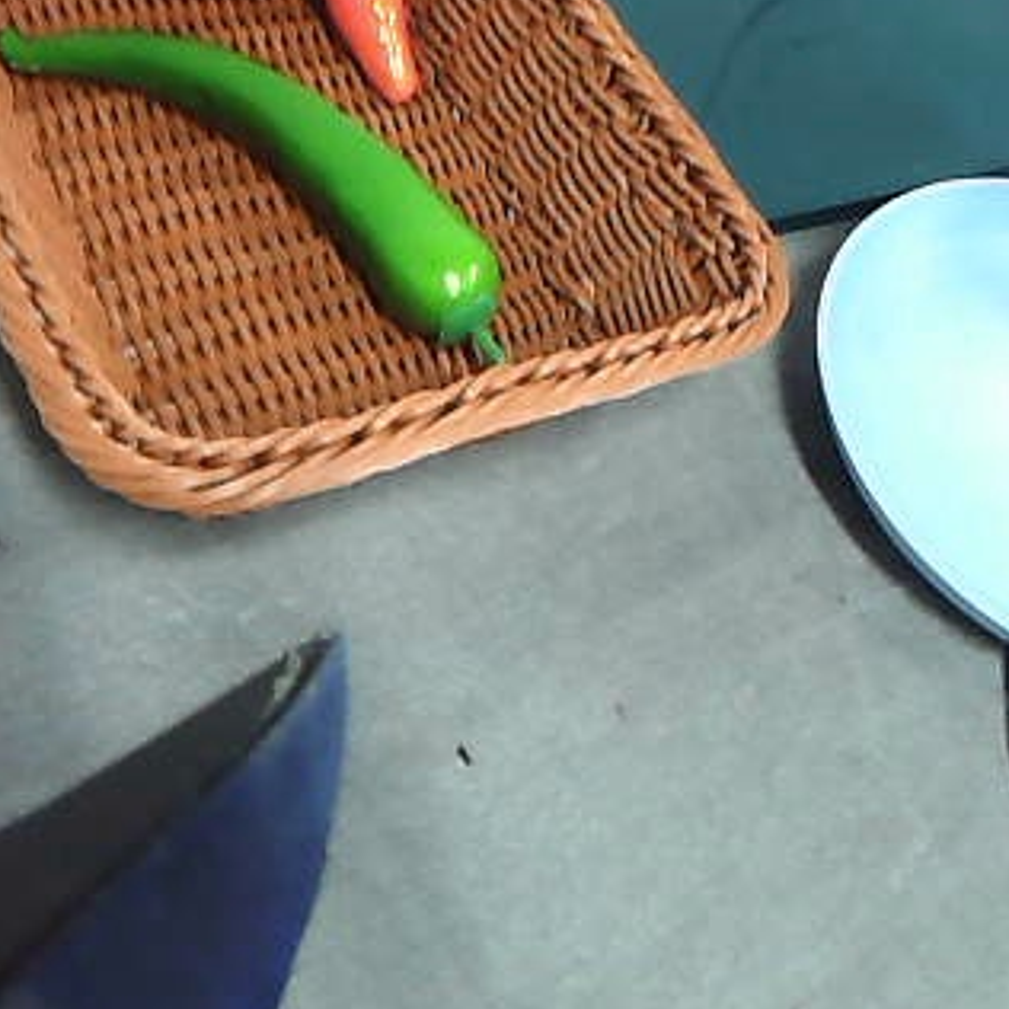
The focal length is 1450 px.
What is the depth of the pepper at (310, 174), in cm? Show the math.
True span ≈ 14.2 cm
Opposite edges: (88, 30), (500, 298)
Span in pixels = sqrt((500 - 88)^2 + (298 - 30)^2) = 491 px
Depth = focal length * true span / span in pixels = 1450 * 14.2 / 491 = 41.9 cm
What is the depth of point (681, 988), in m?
0.34
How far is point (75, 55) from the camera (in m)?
0.41
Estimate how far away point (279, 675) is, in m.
0.12
